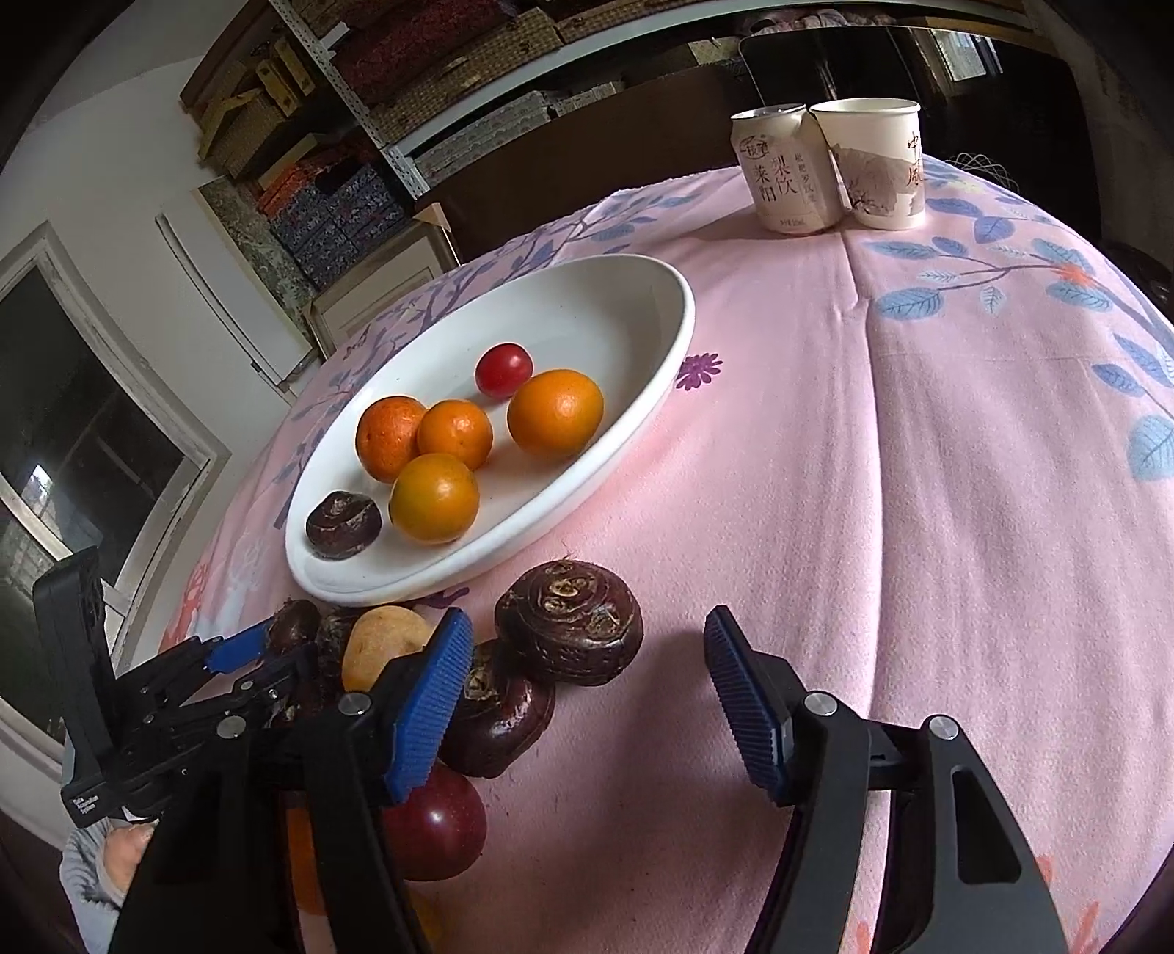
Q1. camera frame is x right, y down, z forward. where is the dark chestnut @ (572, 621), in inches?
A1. [-0.2, 1.2, 4.5]

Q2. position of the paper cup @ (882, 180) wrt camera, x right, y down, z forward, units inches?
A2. [6.8, -7.4, 6.9]

